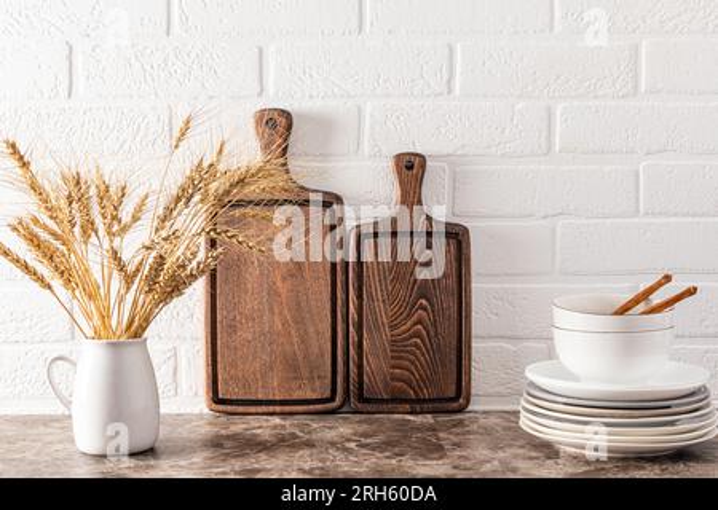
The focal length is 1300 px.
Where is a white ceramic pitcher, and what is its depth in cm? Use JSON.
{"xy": [112, 397], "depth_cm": 154.3}
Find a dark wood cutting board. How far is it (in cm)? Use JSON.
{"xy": [276, 316], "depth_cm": 173.6}
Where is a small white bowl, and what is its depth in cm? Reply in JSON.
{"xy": [602, 314], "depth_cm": 154.9}
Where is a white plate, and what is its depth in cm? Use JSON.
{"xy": [613, 411], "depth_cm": 151.9}
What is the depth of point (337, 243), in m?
1.745
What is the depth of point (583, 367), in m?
1.551
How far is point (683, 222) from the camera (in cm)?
176.1
